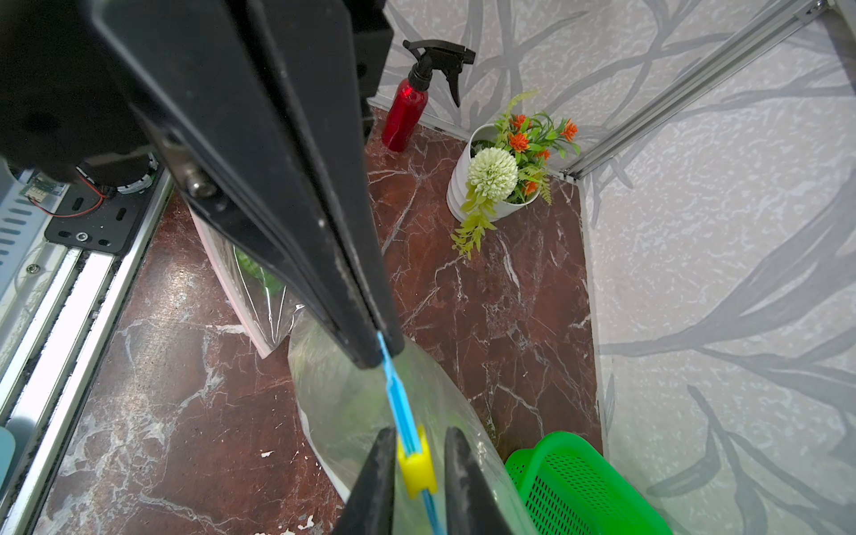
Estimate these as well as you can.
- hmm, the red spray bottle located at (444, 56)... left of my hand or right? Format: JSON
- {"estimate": "right"}
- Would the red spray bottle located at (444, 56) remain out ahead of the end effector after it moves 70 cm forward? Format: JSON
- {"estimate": false}
